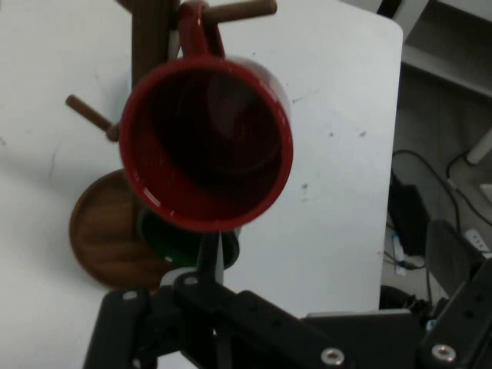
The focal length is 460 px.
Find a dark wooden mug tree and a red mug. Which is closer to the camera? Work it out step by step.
Dark wooden mug tree: pixel (108, 247), depth ≈ 44.5 cm
Red mug: pixel (205, 136), depth ≈ 34.6 cm
Compare the depths: 34.6 < 44.5
Answer: red mug
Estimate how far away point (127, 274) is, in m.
0.436
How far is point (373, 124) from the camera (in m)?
0.657
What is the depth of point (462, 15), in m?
1.547
